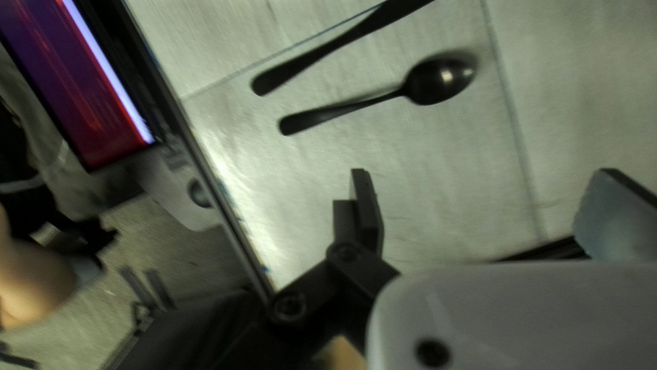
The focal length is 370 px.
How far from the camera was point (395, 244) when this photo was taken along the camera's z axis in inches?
16.92

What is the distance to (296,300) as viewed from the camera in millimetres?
98

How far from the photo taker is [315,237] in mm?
431

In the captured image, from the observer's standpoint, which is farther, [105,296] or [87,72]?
[105,296]

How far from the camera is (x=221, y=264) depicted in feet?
5.012

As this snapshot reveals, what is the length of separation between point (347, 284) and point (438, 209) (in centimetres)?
33.4

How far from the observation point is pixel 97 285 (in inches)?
63.81

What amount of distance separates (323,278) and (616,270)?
70 millimetres

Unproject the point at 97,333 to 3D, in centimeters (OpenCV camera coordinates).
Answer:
(-106.4, 70.8, 172.1)

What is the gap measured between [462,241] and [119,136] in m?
0.407

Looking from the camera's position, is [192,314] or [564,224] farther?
[192,314]

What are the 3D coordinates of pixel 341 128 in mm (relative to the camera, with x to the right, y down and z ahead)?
(18, -57, 386)

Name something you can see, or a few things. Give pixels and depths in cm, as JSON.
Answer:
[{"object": "lit screen", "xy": [75, 89], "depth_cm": 41.7}]

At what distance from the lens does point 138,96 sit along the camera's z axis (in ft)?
1.219

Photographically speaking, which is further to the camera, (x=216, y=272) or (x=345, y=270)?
(x=216, y=272)

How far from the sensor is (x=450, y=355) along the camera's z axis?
6.7cm

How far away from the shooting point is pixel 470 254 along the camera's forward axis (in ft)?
1.410

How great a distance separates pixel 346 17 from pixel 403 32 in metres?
0.057
